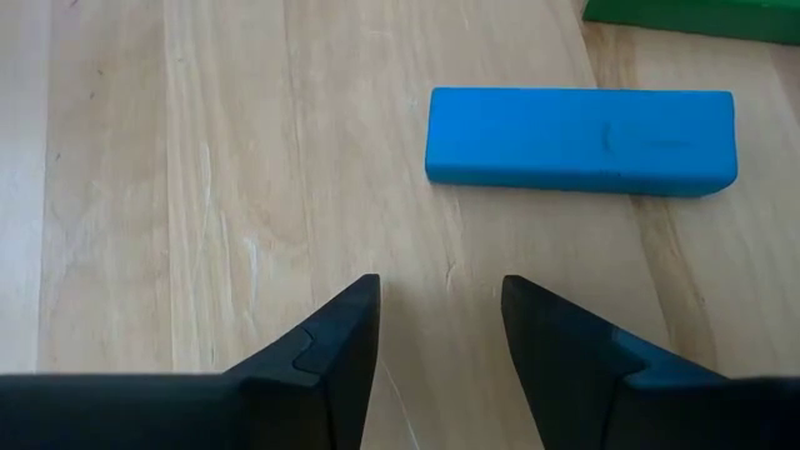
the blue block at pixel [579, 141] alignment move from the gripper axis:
Right 3.5 centimetres, up 4.1 centimetres.
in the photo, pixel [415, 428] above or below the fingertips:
Below.
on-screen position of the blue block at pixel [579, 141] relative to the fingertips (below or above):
Above.
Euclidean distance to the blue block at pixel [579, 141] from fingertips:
5.5 centimetres.
